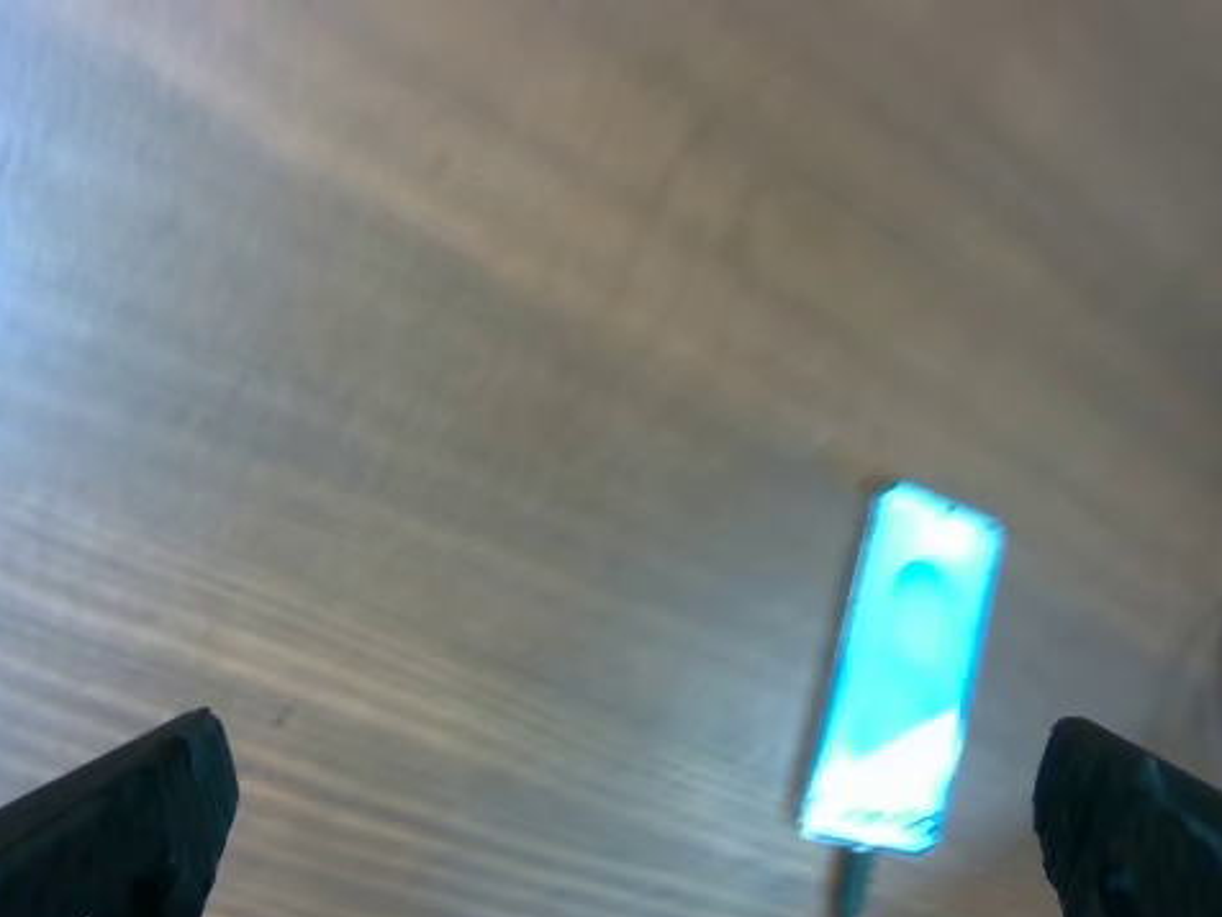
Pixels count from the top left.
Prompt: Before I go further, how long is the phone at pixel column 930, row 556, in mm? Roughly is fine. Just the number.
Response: 149

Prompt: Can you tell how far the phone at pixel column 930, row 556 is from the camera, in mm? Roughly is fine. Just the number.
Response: 357

